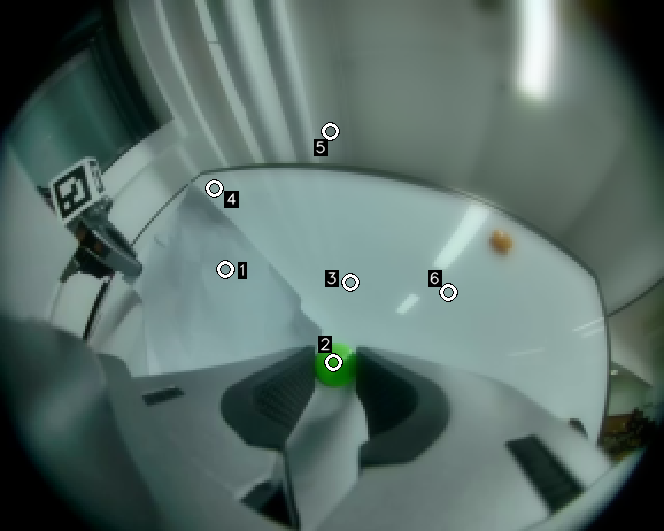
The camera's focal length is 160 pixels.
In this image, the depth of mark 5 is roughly 120.0 centimetres.
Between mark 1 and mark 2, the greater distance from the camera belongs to mark 1.
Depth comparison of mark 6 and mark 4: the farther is mark 4.
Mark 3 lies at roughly 13.8 centimetres from the camera.
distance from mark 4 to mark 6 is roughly 50.4 centimetres
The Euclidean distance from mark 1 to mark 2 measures 16.0 centimetres.
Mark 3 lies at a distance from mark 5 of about 165.8 centimetres.
